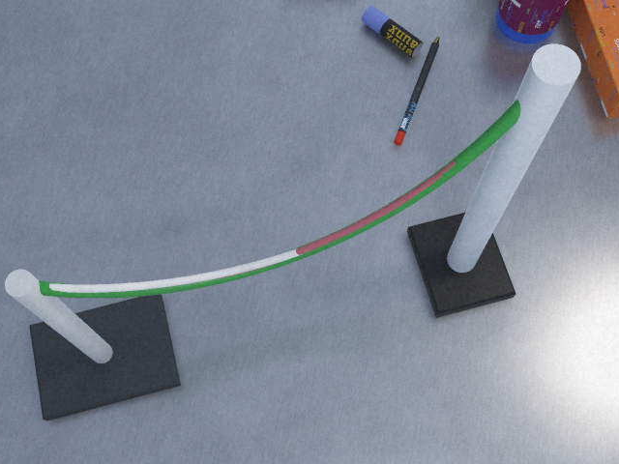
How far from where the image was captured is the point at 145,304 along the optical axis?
2.293 ft

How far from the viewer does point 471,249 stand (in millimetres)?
650

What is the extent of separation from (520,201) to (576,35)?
0.191m

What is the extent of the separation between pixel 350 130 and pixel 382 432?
284 mm

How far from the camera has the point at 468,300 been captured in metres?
0.696

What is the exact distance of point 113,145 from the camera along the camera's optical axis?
0.772 meters

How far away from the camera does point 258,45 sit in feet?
2.656

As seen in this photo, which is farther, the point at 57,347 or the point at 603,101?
the point at 603,101

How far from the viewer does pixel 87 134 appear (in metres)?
0.777

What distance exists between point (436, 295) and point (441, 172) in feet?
0.681

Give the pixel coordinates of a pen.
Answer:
[417, 92]

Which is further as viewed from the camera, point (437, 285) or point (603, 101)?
point (603, 101)

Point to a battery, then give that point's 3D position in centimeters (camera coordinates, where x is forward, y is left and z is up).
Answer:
[392, 31], at (79.2, -8.1, 19.7)

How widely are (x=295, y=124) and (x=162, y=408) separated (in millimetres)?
293

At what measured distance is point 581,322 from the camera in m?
0.703

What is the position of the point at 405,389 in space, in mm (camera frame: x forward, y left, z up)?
(684, -81, -133)

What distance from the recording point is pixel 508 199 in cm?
55.9

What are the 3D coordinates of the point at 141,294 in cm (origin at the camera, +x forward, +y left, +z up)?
(56.3, 11.8, -4.4)
